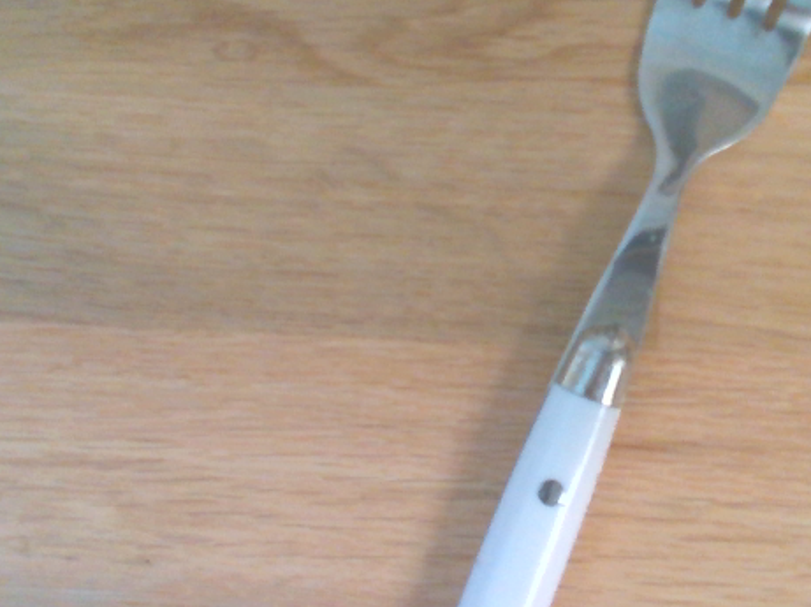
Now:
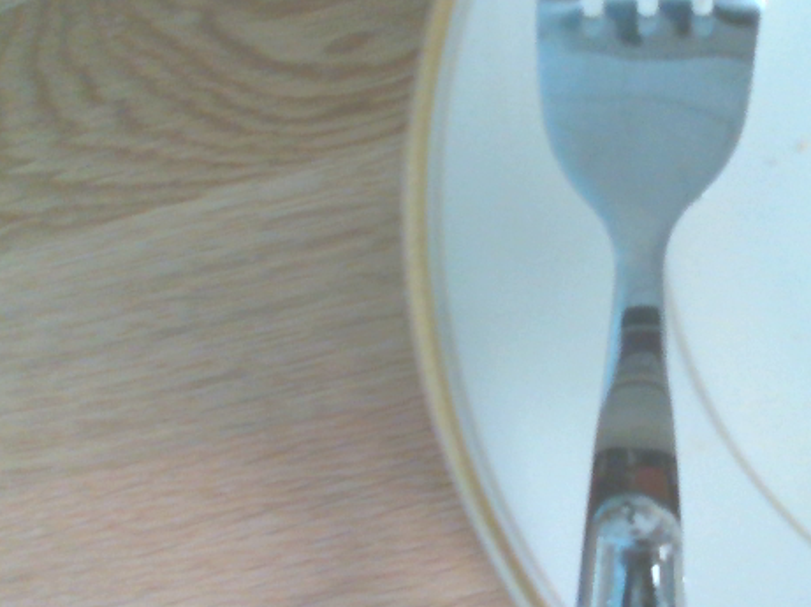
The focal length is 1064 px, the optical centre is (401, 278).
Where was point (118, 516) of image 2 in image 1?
out of view
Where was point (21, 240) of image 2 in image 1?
out of view
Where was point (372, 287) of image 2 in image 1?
out of view
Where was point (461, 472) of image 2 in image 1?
out of view
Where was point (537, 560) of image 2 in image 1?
out of view
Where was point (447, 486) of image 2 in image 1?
out of view
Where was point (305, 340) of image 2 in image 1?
out of view
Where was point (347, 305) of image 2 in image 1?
out of view
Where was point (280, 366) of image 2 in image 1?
out of view
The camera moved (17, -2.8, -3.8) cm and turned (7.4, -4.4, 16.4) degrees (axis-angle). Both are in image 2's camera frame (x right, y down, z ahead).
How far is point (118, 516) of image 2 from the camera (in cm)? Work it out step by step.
In image 1: out of view, so can't triangulate
Depth: about 22.7 cm
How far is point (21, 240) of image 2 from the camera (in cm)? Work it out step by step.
In image 1: out of view, so can't triangulate
Depth: about 23.1 cm
